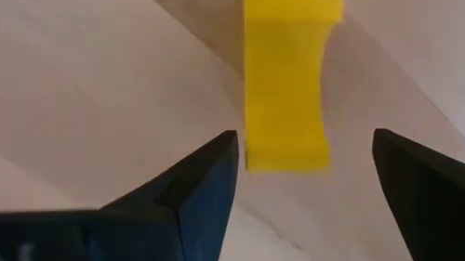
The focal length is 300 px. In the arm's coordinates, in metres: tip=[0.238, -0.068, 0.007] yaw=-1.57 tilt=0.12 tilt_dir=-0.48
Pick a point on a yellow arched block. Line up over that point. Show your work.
Yellow arched block: at (284, 76)
Going straight down, the gripper lands at: (306, 145)
Gap right in the image ≈ -0.008 m
Gap up in the image ≈ 0.025 m
Image right, in the arm's axes = (cos(yaw), sin(yaw)) = (cos(-1.57), sin(-1.57)) = (0.001, -1.000)
Image up, in the arm's axes = (-sin(yaw), cos(yaw)) = (1.000, 0.001)
Move = gap right × image right + gap up × image up = -0.008 × (0.001, -1.000) + 0.025 × (1.000, 0.001) = (0.025, 0.008) m
Goal = tip + move = (0.238, -0.068) + (0.025, 0.008) = (0.263, -0.060) m
Distance to move = √(0.025² + 0.008²) = 0.026 m
Lined up already (within 0.02 m)? 0.026 ≥ 0.02, so no
